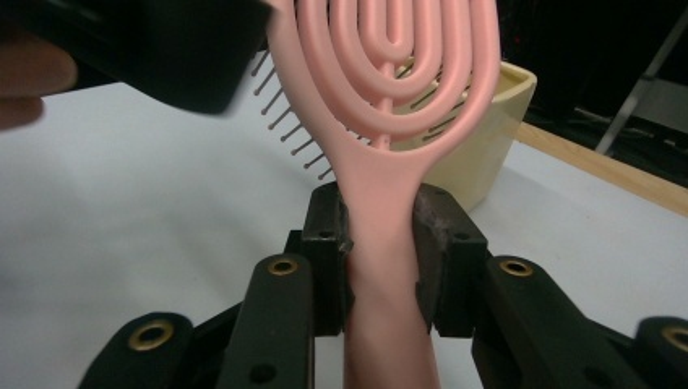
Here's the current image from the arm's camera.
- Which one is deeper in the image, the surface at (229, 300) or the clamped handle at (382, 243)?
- The surface at (229, 300)
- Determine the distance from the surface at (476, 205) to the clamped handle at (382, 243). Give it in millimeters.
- 227 millimeters
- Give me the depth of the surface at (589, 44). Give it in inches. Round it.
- 55 inches
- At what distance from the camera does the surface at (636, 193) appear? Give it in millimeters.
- 370 millimeters
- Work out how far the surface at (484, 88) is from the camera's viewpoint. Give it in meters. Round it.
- 0.10 meters
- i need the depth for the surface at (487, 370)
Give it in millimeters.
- 72 millimeters
